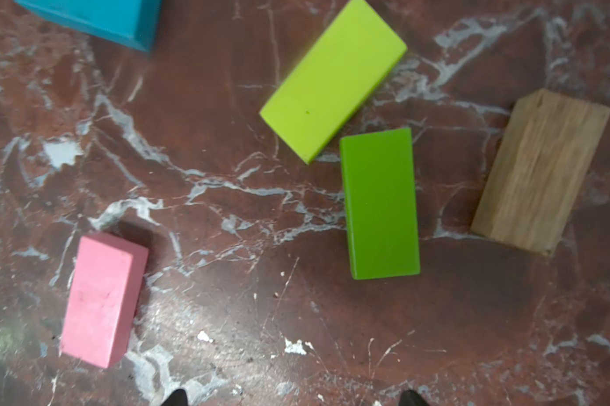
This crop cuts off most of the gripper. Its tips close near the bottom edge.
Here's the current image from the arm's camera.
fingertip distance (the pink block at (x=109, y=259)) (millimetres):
110
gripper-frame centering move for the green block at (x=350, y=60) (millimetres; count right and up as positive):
(+23, +93)
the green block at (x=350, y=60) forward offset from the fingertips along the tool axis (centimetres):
8.0
